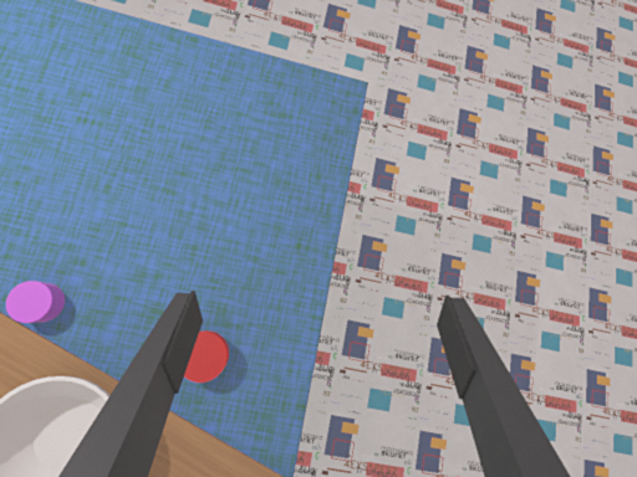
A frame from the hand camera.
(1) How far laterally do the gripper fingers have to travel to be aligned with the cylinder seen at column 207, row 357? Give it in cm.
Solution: 10.0 cm left.
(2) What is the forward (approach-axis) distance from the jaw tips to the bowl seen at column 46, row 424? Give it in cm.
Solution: Around 5.6 cm.
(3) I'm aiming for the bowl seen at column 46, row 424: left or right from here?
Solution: Left.
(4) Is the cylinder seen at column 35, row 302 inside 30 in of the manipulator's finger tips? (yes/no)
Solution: Yes.
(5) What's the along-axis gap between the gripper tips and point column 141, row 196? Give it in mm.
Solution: Around 219 mm.
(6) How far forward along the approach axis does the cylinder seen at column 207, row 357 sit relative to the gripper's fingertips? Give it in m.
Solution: Around 0.102 m.
